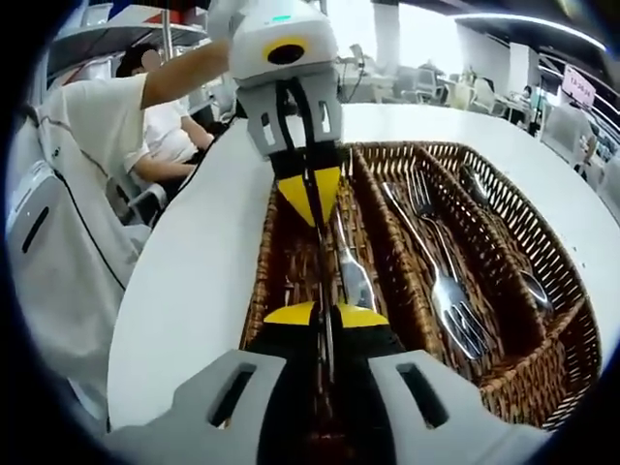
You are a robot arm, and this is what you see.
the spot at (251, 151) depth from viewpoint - 37.8 cm
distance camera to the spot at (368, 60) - 203.9 cm
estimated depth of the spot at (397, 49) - 242.1 cm
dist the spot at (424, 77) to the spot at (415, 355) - 353.0 cm
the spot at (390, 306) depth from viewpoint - 13.0 cm
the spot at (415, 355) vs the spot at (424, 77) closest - the spot at (415, 355)
